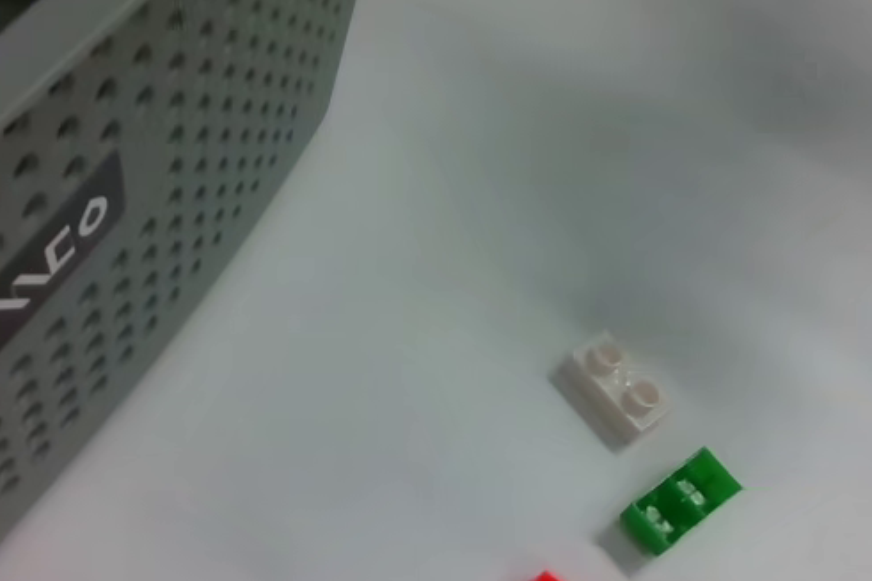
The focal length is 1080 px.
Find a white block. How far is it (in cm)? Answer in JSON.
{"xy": [626, 397], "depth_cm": 31.7}
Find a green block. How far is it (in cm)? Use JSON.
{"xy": [700, 485], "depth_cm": 31.0}
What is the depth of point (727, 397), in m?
0.34
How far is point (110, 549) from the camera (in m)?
0.28
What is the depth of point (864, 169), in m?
0.39
